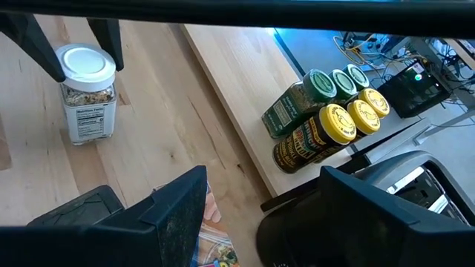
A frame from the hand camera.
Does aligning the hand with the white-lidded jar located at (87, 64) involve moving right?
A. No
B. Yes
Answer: A
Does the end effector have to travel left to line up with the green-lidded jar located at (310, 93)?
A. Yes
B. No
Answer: B
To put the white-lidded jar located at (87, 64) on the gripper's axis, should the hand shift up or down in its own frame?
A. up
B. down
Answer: A
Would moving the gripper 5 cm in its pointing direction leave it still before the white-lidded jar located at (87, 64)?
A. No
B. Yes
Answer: B
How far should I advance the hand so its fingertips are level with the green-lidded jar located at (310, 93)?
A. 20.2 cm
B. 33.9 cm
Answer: A
